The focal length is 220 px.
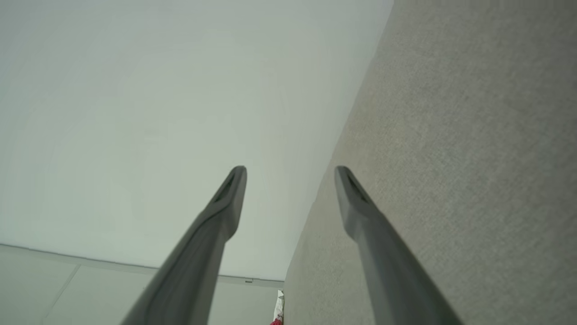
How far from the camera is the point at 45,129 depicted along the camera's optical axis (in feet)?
2.17

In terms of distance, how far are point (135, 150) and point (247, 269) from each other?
2.482 feet

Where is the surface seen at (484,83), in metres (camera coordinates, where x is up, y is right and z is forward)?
(0.057, 0.148, 0.158)

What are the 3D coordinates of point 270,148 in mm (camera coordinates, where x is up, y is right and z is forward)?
(38, -53, 702)

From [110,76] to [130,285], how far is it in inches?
34.99

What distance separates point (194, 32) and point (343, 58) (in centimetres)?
37.0

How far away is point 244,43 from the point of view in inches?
21.18

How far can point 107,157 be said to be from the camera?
724 mm

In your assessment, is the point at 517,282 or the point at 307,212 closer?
the point at 517,282

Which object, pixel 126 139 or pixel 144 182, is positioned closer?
pixel 126 139

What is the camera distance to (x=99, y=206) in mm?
853

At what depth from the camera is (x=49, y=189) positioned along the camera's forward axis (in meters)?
0.81

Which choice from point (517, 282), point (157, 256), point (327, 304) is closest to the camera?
point (517, 282)

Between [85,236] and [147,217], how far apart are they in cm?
37.0

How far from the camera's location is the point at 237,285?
43.43 inches

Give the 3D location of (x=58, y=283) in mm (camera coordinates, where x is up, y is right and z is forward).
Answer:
(-527, -978, 879)

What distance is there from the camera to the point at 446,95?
0.624ft

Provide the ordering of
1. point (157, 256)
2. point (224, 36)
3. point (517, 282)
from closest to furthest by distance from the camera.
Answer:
point (517, 282) < point (224, 36) < point (157, 256)

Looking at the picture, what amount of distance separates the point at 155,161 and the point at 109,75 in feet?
0.93

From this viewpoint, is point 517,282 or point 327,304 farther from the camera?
point 327,304

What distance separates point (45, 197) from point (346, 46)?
1.24m

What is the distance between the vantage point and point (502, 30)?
0.490ft

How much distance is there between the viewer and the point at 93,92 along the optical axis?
604 mm
